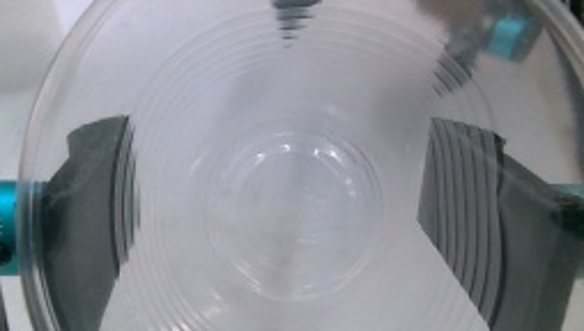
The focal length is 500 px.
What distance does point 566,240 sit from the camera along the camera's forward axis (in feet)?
0.280

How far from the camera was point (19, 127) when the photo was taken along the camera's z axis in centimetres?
27.5

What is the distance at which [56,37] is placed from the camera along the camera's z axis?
0.998 ft

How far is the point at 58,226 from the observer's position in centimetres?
8.8

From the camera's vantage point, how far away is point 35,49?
0.288m
